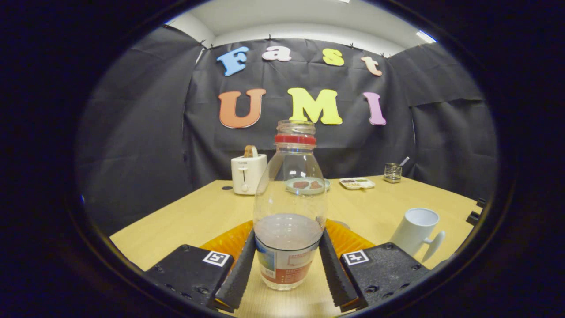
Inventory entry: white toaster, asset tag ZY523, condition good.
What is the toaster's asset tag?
The toaster's asset tag is ZY523.

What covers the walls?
Black fabric covers the walls.

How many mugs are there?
There is one mug.

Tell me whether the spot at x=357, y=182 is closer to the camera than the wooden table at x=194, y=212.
No.

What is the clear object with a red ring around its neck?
a plastic bottle

